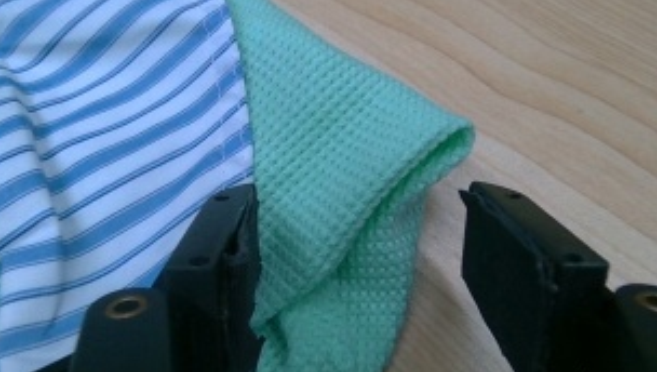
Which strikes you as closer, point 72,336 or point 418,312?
point 72,336

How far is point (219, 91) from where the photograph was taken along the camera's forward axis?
0.371 feet

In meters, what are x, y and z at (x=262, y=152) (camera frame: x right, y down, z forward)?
(-0.014, -0.007, 0.103)

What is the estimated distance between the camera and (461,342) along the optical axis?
0.363 feet

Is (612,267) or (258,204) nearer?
(258,204)

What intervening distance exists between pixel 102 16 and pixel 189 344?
9.8 cm

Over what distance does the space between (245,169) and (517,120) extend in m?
0.084

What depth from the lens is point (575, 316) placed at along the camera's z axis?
0.067 meters

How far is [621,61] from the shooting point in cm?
15.0

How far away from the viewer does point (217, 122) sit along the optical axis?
0.110 m

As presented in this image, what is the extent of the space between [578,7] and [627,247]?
86 millimetres

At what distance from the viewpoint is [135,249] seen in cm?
9.5

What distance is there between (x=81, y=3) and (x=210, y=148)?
0.202 ft

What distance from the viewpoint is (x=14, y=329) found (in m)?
0.085

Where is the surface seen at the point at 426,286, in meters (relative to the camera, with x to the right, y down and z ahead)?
(0.024, 0.024, 0.113)

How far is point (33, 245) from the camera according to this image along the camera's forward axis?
91 millimetres

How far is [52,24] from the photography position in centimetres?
12.4

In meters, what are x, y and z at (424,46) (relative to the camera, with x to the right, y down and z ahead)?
(0.031, -0.045, 0.151)

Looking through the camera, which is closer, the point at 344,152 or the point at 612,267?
the point at 344,152

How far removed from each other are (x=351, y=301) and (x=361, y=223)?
16mm

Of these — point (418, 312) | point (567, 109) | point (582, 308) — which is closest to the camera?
point (582, 308)

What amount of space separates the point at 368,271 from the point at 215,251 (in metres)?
0.035

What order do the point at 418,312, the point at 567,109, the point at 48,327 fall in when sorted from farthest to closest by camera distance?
the point at 567,109 > the point at 418,312 > the point at 48,327
